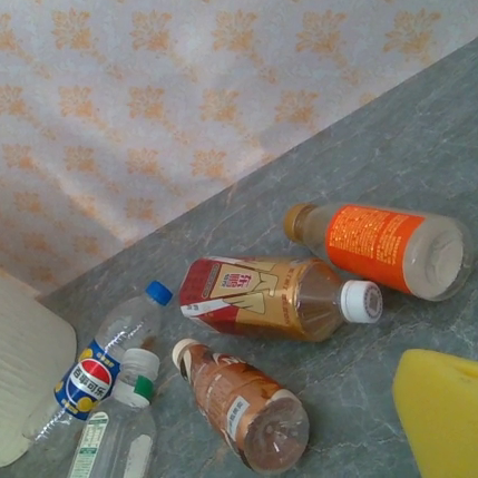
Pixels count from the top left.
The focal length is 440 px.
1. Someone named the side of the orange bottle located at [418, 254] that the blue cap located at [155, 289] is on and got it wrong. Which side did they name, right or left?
Right.
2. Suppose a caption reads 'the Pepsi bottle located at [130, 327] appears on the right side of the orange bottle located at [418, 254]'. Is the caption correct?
No.
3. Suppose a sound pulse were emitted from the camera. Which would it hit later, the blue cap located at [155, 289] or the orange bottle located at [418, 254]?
The blue cap.
